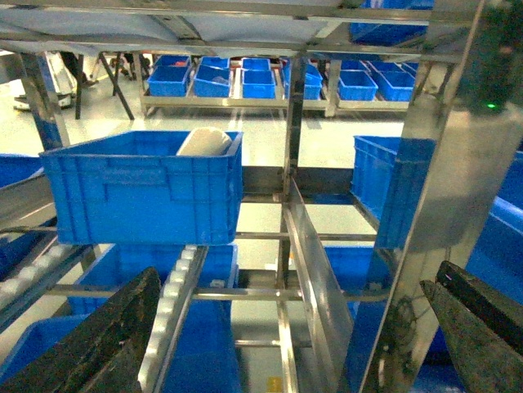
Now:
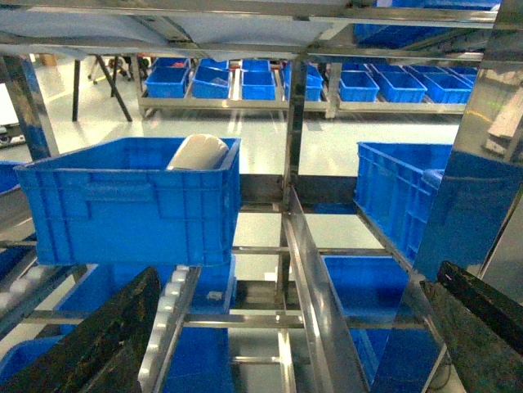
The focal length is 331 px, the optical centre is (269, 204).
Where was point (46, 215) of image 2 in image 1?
[66, 198]
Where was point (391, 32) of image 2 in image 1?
[383, 30]
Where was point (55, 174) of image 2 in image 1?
[76, 160]
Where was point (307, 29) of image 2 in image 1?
[306, 27]
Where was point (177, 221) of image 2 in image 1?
[186, 203]
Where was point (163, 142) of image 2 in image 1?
[169, 136]
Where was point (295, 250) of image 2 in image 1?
[294, 235]
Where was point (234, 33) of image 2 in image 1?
[240, 31]
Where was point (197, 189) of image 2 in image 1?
[205, 173]
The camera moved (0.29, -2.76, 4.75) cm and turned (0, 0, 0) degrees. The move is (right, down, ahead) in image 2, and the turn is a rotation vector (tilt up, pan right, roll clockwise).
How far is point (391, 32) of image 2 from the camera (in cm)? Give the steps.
Match in image 1: (383, 30)
Lens distortion: small
Corrected for the turn = (383, 30) rotated by (0, 0, 0) degrees = (383, 30)
Disparity in x = 383 − 391 = -8 px, too small to triangulate
Depth by eye ≈ 60.2 cm
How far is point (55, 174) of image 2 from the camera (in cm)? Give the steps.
Match in image 1: (76, 160)
Lens distortion: small
Corrected for the turn = (76, 160) rotated by (0, 0, 0) degrees = (76, 160)
Disparity in x = 76 − 55 = 21 px
Pixels from centre = 76 − 269 = -193 px
Depth = (focal length × move right − pixels from centre × move ahead) / disparity = (331 × 0.29 − (-193) × 4.75) / 21 = (95.99 − (-916.75)) / 21 = 1012.74 / 21 = 48.2 cm
